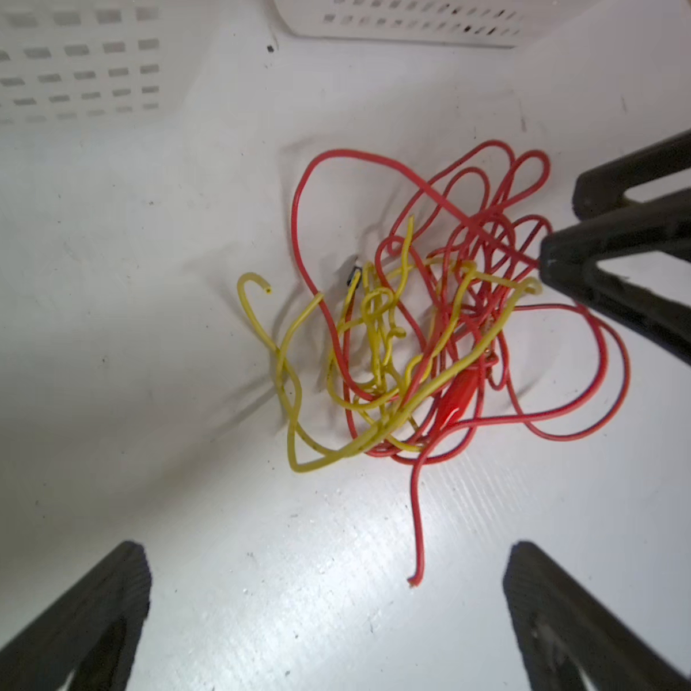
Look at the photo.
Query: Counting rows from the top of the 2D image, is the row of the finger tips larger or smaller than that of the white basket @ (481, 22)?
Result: The row number is larger for the finger tips.
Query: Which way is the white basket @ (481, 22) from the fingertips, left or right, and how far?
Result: Just about 9.3 centimetres right.
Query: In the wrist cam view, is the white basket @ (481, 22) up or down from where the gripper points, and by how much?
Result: Just 14.5 centimetres up.
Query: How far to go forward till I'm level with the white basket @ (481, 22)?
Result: The white basket @ (481, 22) is 21.9 centimetres ahead.
